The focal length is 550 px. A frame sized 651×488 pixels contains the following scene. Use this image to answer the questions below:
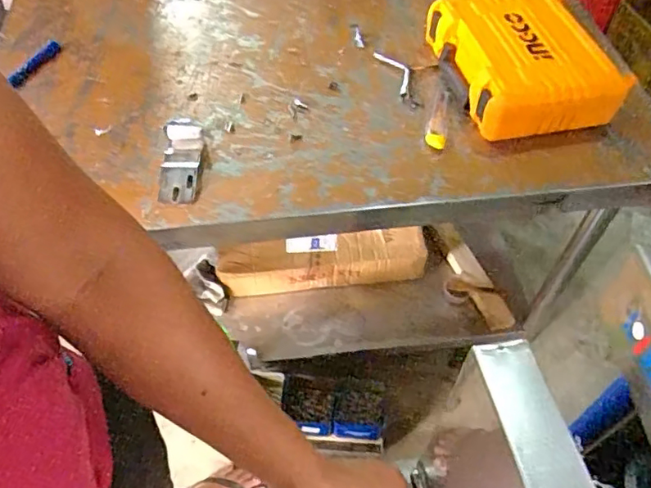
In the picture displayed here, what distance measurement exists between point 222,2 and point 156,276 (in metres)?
0.964

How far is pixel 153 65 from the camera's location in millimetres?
1047

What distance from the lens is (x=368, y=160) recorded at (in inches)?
35.51

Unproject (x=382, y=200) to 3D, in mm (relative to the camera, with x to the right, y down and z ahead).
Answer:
(86, -67, 840)

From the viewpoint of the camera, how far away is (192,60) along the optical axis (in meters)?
1.056

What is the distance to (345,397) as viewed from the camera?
4.406 ft

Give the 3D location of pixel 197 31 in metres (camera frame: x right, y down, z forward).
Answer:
(-0.255, -0.422, 1.100)

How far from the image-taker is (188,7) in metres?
1.153

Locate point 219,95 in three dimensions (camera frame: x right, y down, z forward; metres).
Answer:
(-0.190, -0.266, 0.990)

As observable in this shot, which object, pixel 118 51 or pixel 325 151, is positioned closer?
pixel 325 151

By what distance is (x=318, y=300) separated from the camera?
4.851ft

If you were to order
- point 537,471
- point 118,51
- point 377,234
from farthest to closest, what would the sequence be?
point 377,234
point 118,51
point 537,471

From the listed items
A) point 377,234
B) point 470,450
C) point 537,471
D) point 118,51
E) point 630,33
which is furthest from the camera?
point 630,33

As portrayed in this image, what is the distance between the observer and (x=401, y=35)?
1.074 meters

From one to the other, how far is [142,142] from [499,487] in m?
1.060

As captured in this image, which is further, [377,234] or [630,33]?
[630,33]

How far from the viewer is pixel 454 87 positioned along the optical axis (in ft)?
3.224

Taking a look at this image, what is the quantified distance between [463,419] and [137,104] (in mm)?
996

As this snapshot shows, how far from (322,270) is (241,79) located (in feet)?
1.879

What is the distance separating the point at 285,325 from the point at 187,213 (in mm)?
643

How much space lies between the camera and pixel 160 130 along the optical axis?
3.016 ft

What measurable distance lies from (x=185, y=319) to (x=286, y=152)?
1.821ft

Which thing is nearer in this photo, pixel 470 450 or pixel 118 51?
pixel 118 51
